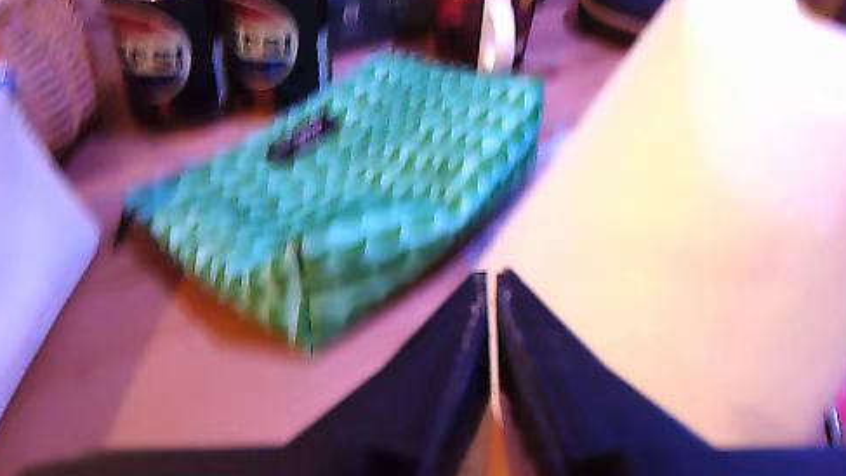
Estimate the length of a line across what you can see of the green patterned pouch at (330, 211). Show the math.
Physical size ≈ 21.4 cm
Endpoints: (202, 282), (543, 94)
Size in pixels = √((543 - 202)² + (282 - 94)²) = 389 px
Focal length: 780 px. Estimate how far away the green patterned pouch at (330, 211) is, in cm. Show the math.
Distance = focal length × physical size / size in pixels = 780 × 21.4 / 389 = 42.9 cm
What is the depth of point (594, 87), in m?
0.58
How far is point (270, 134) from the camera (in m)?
0.48
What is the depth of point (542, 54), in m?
0.61
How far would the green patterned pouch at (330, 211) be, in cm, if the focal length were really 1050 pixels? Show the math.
Distance = focal length × physical size / size in pixels = 1050 × 21.4 / 389 = 57.8 cm
